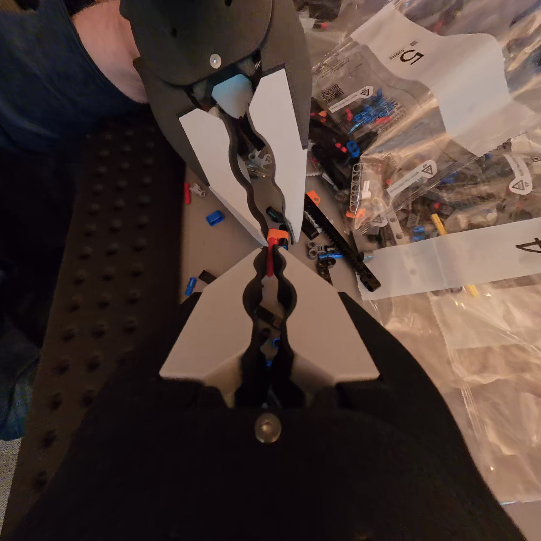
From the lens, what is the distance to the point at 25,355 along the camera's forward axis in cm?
25.9

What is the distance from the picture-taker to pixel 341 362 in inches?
2.65

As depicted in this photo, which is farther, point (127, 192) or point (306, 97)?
point (127, 192)

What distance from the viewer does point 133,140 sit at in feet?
0.749

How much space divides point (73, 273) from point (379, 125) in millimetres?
276

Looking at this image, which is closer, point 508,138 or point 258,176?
point 508,138

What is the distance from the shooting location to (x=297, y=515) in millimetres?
38

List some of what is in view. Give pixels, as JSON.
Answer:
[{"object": "red axle", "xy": [270, 260]}]

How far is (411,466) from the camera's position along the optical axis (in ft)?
0.145

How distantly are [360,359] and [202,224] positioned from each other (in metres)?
0.189

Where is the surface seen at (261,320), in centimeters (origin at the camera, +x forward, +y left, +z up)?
(18.4, 0.7, -4.0)

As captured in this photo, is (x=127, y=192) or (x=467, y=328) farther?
(x=127, y=192)

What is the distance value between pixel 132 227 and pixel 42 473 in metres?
0.171

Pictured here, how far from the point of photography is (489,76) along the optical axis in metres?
0.154

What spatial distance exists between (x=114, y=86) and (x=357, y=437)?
0.994 feet

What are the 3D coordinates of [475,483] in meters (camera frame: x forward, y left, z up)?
(0.045, -0.041, -0.042)

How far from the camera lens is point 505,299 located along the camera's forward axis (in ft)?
0.547

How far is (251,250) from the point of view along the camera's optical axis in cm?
20.6
